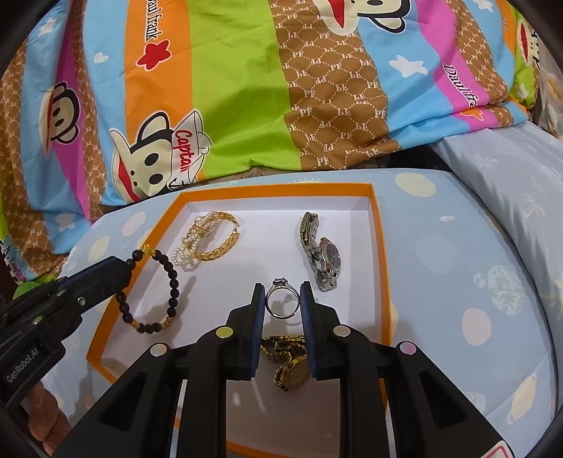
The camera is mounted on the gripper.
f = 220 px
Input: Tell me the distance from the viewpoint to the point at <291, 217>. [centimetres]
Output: 20.9 cm
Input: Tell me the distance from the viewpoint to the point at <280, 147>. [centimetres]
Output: 28.3 cm
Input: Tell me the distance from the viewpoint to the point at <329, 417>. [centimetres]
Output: 9.1 cm
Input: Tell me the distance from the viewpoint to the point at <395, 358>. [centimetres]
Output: 6.3 cm
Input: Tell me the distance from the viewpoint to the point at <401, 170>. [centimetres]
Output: 24.2 cm
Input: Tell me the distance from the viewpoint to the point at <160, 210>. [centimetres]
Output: 27.1 cm
